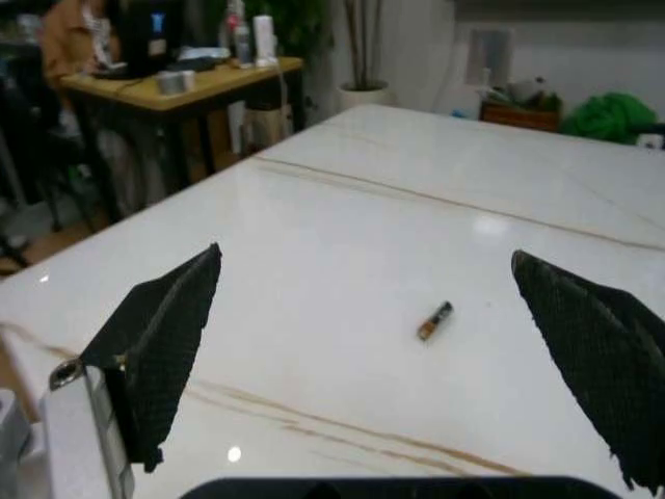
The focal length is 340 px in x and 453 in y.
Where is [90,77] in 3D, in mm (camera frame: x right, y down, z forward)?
(-1161, -643, 1635)

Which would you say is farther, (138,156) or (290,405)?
(138,156)

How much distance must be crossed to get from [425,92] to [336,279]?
226.1cm

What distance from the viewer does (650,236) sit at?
376 millimetres

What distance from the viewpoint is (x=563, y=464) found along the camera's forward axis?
0.670ft

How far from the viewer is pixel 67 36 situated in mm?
1787

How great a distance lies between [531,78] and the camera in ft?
6.452

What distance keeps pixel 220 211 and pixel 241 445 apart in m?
0.304

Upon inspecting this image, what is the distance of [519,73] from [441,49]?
1.601 feet

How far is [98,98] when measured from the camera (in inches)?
58.89

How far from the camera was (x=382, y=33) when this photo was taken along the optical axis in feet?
7.883

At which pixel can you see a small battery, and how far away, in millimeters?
(435, 319), 292 millimeters

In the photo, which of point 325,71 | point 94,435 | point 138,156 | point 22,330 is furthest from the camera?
point 325,71

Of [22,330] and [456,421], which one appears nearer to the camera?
[456,421]

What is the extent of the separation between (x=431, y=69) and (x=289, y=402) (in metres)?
2.368

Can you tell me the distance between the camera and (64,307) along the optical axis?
34.7 cm

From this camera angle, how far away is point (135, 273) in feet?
1.245

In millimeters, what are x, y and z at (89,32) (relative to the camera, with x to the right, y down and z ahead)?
(-1300, -900, 1824)
